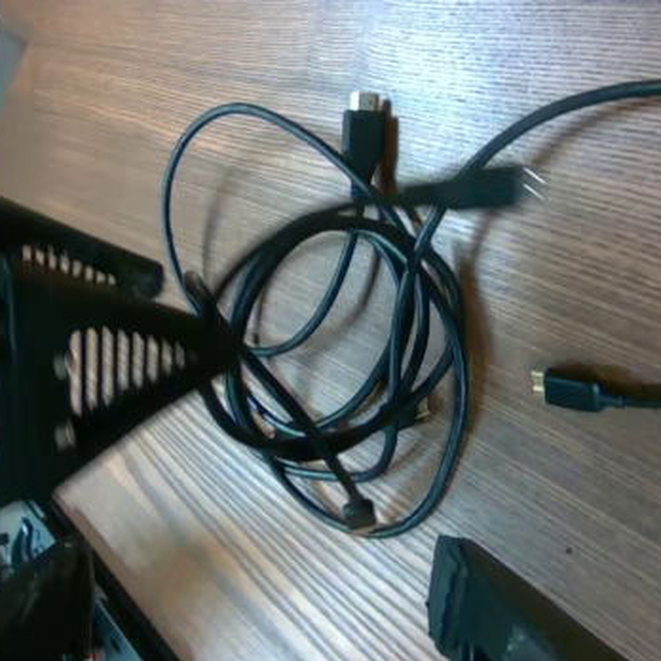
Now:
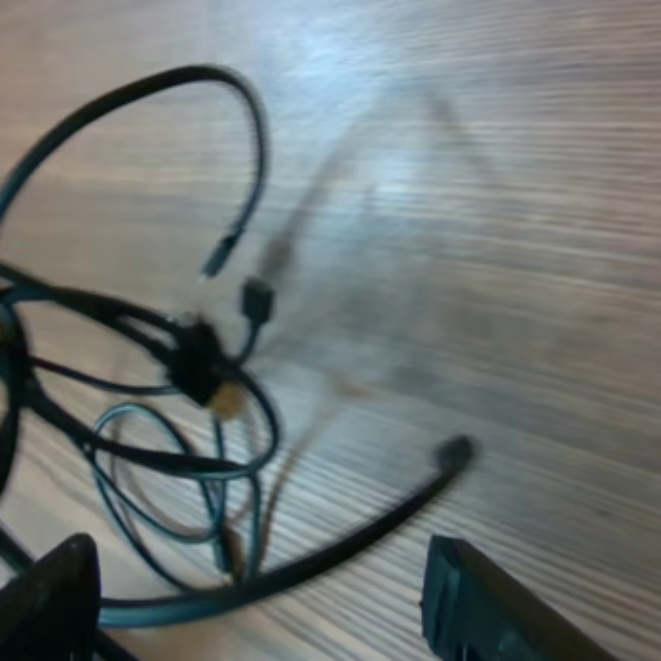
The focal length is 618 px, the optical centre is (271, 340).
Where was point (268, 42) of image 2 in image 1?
[366, 48]
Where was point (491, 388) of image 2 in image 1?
[494, 413]
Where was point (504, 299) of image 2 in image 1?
[525, 333]
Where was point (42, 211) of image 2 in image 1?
[128, 160]
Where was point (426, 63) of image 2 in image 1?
[504, 99]
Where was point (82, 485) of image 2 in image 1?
hidden
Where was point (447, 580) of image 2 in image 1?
on the gripper
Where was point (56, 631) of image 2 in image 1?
on the gripper
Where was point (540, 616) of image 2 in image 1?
on the gripper
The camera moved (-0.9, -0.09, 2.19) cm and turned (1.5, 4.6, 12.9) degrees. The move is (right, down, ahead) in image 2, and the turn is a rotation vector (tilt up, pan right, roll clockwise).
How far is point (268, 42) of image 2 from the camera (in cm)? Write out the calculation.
In image 1: (366, 48)
Lens distortion: small
Corrected for the turn = (366, 48) rotated by (-1.5, -4.6, -12.9) degrees = (251, 61)
Parallax in y = 61 - 42 = 19 px
Pixels from centre = 61 - 340 = -279 px
Depth = (focal length * move down - pixels from centre * move ahead) / parallax = (618 * (-0.09) - (-279) * 2.19) / 19 = (-55.62 - (-611.01)) / 19 = 555.39 / 19 = 29.2 cm
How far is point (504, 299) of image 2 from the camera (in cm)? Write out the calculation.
In image 1: (525, 333)
Lens distortion: small
Corrected for the turn = (525, 333) rotated by (-1.5, -4.6, -12.9) degrees = (463, 300)
Parallax in x = 463 - 504 = -41 px
Pixels from centre = 463 - 271 = 192 px
Depth = (focal length * move right - pixels from centre * move ahead) / parallax = (618 * (-0.9) - 192 * 2.19) / (-41) = (-556.2 - 420.48) / (-41) = -976.68 / (-41) = 23.8 cm
